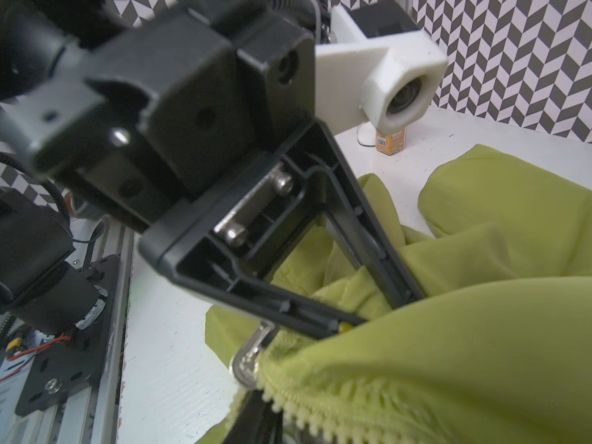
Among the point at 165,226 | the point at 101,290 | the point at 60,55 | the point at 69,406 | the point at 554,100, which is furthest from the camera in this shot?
the point at 554,100

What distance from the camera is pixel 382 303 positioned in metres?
0.079

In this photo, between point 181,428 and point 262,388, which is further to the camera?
point 181,428

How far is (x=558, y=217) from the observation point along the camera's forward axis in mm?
220

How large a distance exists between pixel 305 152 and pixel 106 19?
0.323 feet

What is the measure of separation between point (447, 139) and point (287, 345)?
1.726 ft

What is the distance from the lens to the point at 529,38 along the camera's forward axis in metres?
0.406

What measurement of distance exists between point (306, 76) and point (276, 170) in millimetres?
26

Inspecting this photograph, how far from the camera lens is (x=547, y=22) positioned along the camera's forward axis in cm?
38.2

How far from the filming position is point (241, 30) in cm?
6.3

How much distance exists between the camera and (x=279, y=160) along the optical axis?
76 mm

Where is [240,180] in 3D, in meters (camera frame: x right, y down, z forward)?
(-0.016, -0.011, 0.074)

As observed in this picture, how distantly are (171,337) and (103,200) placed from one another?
247mm

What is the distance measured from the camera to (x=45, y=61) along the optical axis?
0.098 meters

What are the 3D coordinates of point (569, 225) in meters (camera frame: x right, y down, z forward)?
(0.243, 0.003, 0.213)

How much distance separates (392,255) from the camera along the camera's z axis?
0.077 meters

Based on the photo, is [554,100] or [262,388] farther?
[554,100]
